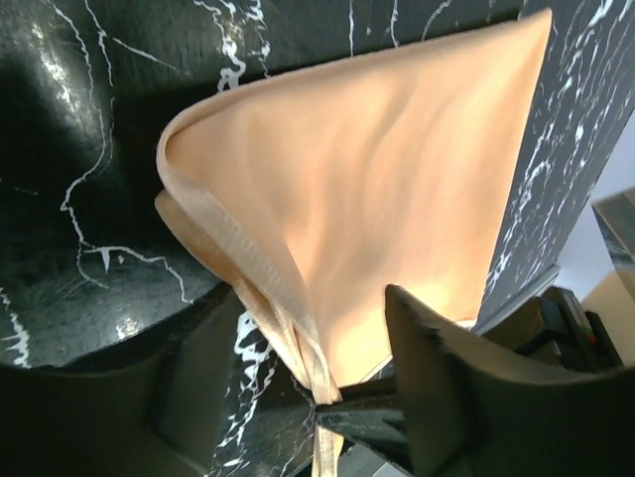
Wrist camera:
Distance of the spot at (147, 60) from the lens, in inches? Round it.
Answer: 4 inches
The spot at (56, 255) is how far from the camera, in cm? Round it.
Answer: 12 centimetres
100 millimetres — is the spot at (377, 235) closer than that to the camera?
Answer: Nope
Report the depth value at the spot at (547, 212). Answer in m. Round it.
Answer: 0.45 metres
